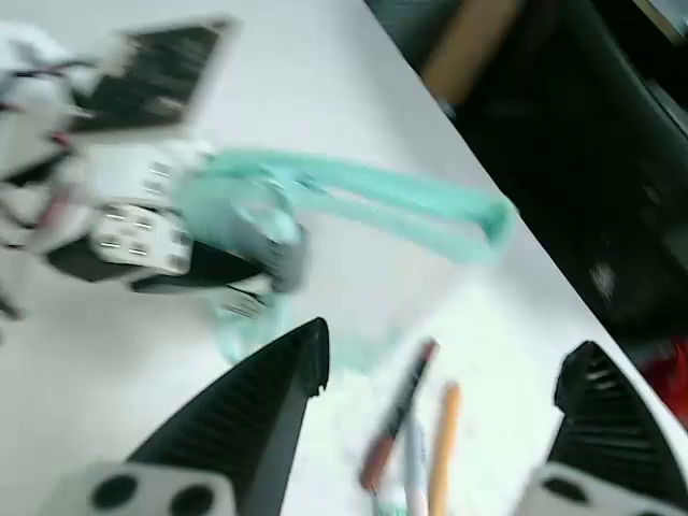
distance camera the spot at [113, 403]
Approx. 29.8 cm
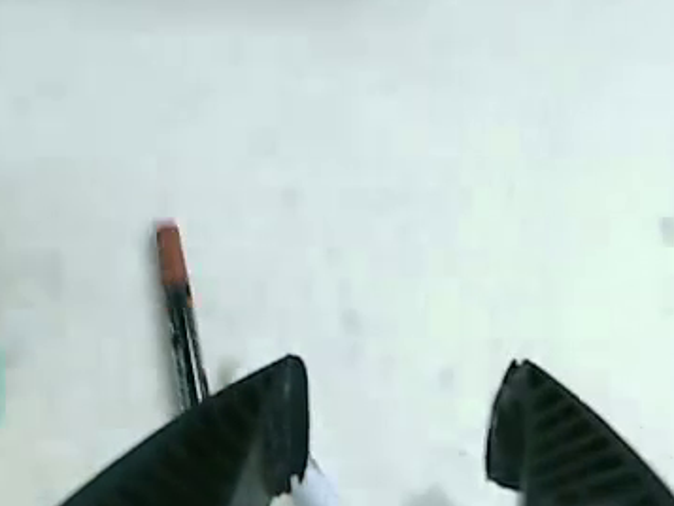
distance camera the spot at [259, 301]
Approx. 31.8 cm
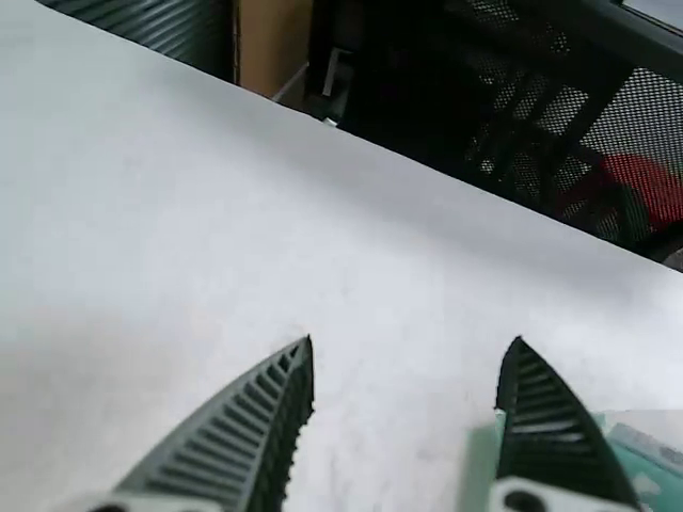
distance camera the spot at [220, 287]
Approx. 31.6 cm
